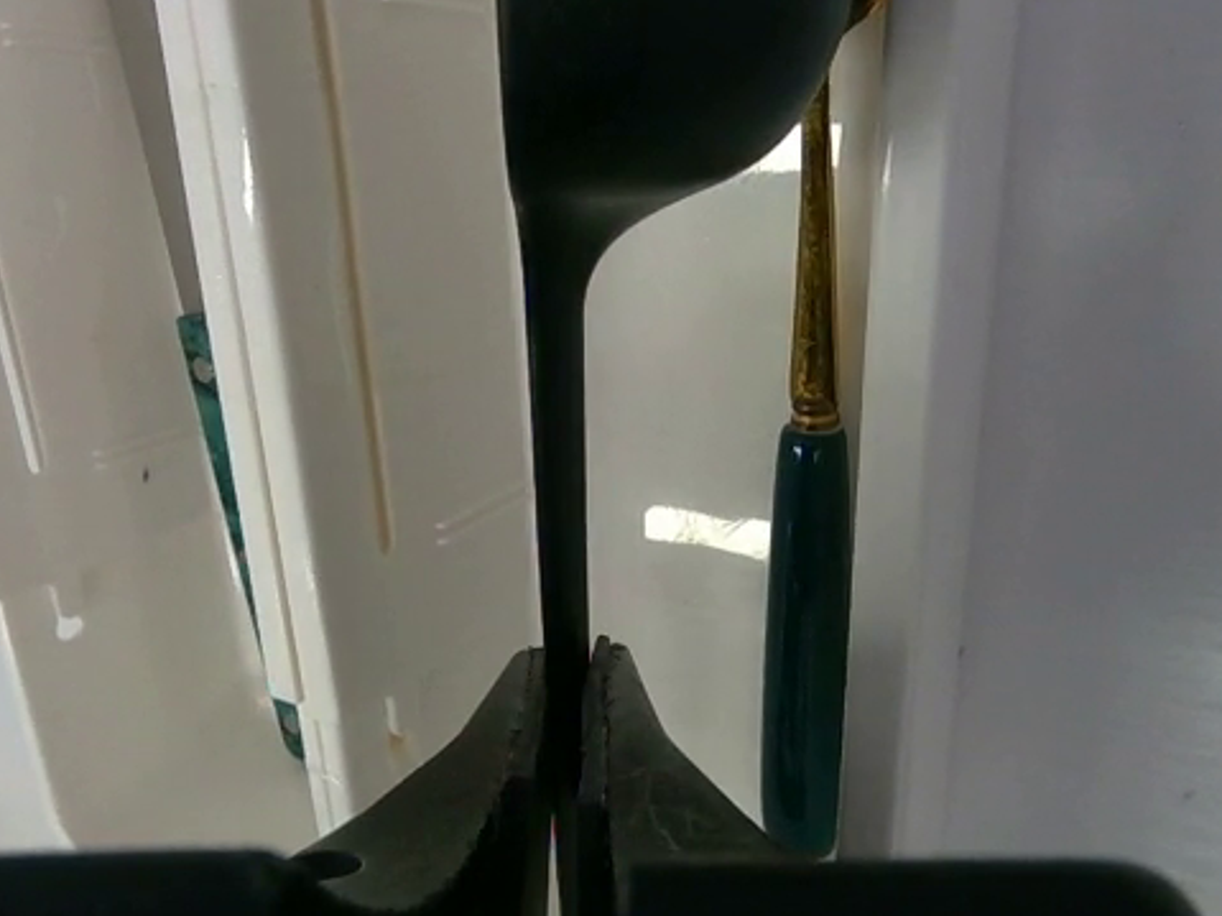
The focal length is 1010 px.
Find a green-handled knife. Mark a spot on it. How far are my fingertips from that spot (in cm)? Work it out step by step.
Where the fingertips would meet: at (576, 661), depth ≈ 14.9 cm
Green-handled knife: at (807, 575), depth ≈ 16.7 cm
Forward = object depth − fingertip depth = 16.7 − 14.9 = 1.8 cm
Right of the fingertips ≈ 3.7 cm
Down from the fingertips ≈ -1.2 cm
Distance = √(forward² + right² + down²) = √(1.8² + 3.7² + (-1.2)²) = 4.3 cm
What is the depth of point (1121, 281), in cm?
14.0
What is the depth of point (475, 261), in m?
0.174
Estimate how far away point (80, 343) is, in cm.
21.7
